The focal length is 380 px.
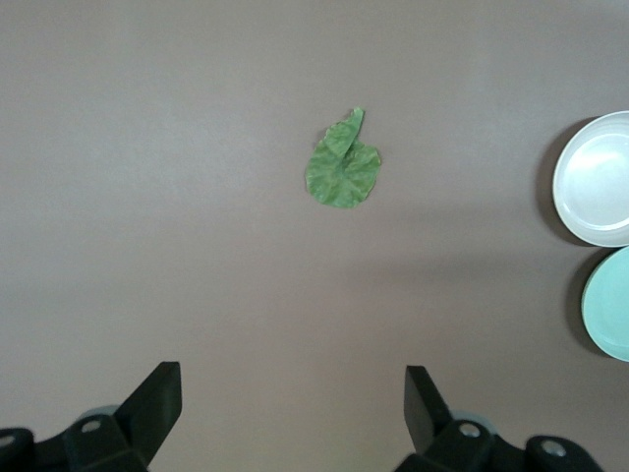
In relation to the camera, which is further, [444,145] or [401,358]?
[401,358]

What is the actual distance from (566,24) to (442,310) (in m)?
0.459

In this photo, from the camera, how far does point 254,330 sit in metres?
0.618

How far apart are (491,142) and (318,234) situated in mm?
297

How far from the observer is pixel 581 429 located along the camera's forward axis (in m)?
0.647

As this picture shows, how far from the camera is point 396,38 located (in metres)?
0.550

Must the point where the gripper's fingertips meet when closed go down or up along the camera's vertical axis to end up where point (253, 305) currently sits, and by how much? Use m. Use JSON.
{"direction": "down", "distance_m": 0.042}

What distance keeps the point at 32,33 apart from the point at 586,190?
851mm

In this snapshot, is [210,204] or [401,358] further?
[401,358]

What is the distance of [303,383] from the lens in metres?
0.632

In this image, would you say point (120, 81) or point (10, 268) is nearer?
point (120, 81)

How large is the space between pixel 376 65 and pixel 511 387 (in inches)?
22.20

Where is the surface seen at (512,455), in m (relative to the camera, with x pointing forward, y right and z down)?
(0.101, 0.052, 0.057)

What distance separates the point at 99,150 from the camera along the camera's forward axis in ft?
1.884

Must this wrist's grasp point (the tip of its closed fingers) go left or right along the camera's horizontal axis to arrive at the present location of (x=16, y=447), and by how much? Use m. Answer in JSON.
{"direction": "left", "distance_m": 0.069}

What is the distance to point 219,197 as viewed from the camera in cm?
58.6

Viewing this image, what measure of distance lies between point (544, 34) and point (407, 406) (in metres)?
0.619

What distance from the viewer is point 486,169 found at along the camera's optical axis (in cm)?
57.9

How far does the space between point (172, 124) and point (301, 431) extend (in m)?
0.539

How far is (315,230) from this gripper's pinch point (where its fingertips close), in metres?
0.437

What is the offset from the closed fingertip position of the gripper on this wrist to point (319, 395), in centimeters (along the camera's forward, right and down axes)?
(47.1, 1.4, 19.8)

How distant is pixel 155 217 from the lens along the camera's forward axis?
59.1cm

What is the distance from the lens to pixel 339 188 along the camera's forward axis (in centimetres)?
58.0

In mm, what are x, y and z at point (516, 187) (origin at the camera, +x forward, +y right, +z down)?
(584, 306, -82)

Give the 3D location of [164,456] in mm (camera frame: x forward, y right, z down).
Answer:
(653, -265, 374)
